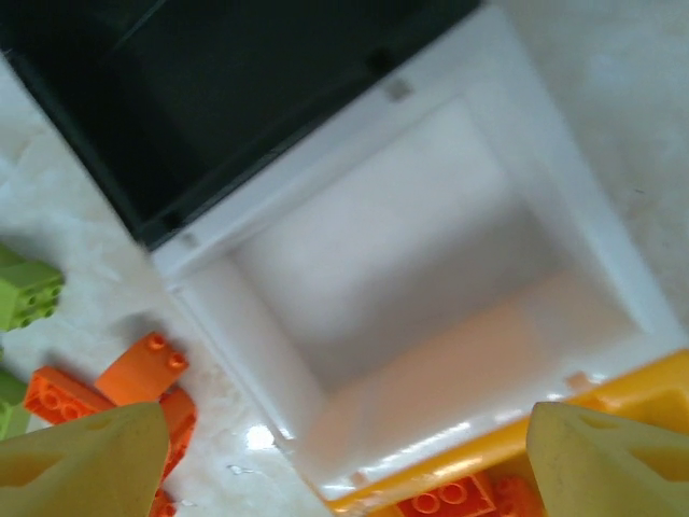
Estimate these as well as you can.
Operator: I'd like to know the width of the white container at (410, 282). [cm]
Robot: 12.1 cm
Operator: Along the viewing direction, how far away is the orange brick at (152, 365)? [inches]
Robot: 9.7 in
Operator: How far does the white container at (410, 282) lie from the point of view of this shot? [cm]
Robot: 22.1 cm
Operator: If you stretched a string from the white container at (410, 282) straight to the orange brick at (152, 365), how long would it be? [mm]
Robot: 156 mm
